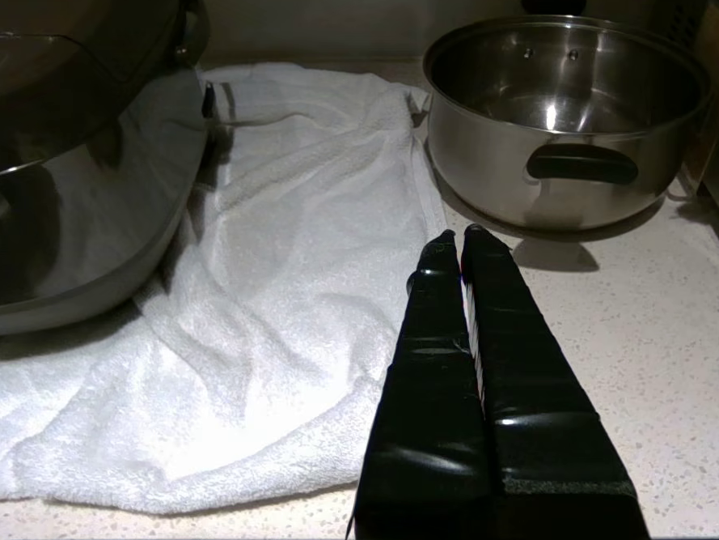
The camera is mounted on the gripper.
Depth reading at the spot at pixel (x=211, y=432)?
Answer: Approximately 0.342m
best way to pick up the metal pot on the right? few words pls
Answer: grip the black side handle, keep it level
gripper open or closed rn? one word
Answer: closed
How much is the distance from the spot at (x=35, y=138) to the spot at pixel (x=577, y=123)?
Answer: Approximately 0.479m
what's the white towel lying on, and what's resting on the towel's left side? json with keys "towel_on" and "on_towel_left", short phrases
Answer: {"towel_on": "speckled light countertop", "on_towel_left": "large dark, shiny rounded appliance or container"}
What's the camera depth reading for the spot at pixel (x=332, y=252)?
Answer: Approximately 0.454m
